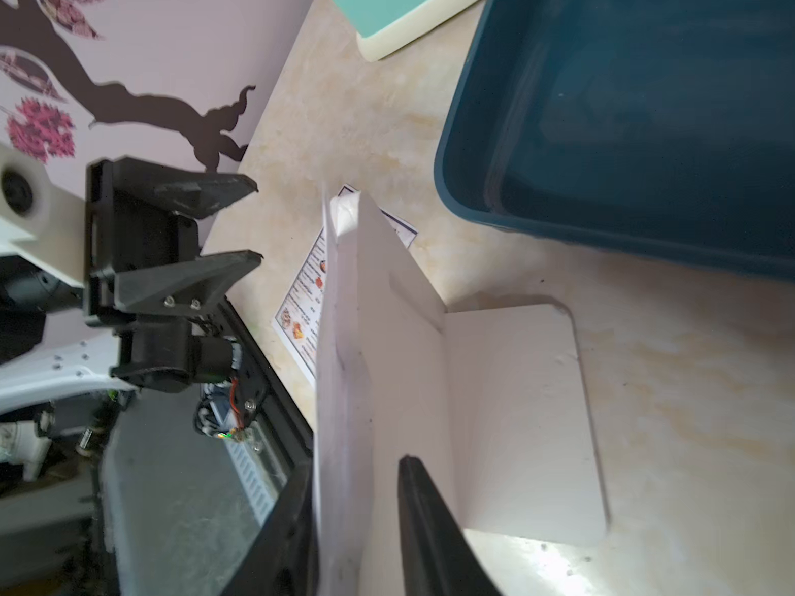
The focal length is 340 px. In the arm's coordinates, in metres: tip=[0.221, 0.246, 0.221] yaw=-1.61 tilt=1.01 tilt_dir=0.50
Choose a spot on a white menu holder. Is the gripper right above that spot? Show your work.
White menu holder: at (510, 468)
Spot straight below the gripper: (360, 481)
Offset right in the picture ≈ -0.024 m (measured in the arm's xy plane; from this camera angle, the point appears right of the landing spot)
Offset up in the picture ≈ -0.016 m (measured in the arm's xy plane; from this camera angle, the point appears above the landing spot)
Picture right, in the arm's axes = (cos(yaw), sin(yaw)) = (cos(-1.61), sin(-1.61)) = (-0.039, -0.999)
Picture up, in the arm's axes = (-sin(yaw), cos(yaw)) = (0.999, -0.039)
Move = offset right · picture right + offset up · picture up = -0.024 · (-0.039, -0.999) + (-0.016) · (0.999, -0.039) = (-0.015, 0.025) m
Goal = tip + move = (0.221, 0.246) + (-0.015, 0.025) = (0.206, 0.271) m
Length of the move = √((-0.015)² + 0.025²) = 0.029 m
Lined up (within 0.02 m)? 0.029 ≥ 0.02, so no
